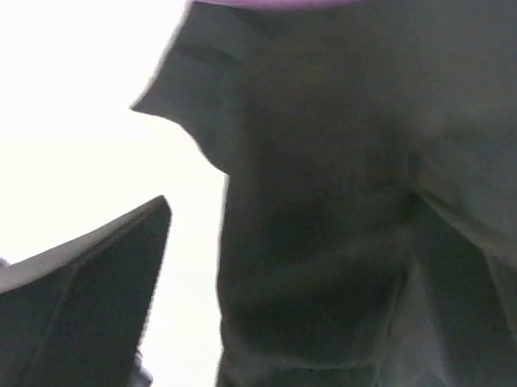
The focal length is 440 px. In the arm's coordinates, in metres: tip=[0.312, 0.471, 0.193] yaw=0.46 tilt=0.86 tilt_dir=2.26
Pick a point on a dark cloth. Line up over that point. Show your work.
Dark cloth: at (431, 124)
Where the gripper would land: (360, 162)
Gap right in the image ≈ 0.047 m
Gap up in the image ≈ 0.026 m
Image right, in the arm's axes = (cos(yaw), sin(yaw)) = (cos(0.46), sin(0.46)) = (0.896, 0.444)
Image up, in the arm's axes = (-sin(yaw), cos(yaw)) = (-0.444, 0.896)
Move = gap right × image right + gap up × image up = 0.047 × (0.896, 0.444) + 0.026 × (-0.444, 0.896) = (0.031, 0.044) m
Goal = tip + move = (0.312, 0.471) + (0.031, 0.044) = (0.343, 0.515) m
Distance to move = √(0.031² + 0.044²) = 0.054 m
Lined up before moving (within 0.02 m)? 0.054 ≥ 0.02, so no
